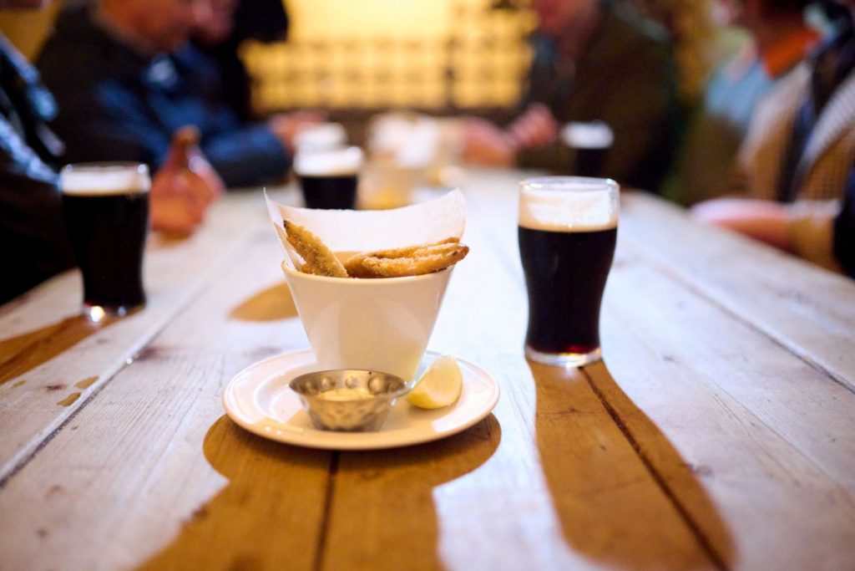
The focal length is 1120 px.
The stainless steel dipping bowl near column 348, row 398 has a depth from the camera of 61.0 centimetres.
The white paper liner has a depth from the camera of 72.6 centimetres.
The glass of dark beer in background near column 565, row 263 has a depth from the camera of 73.6 centimetres.
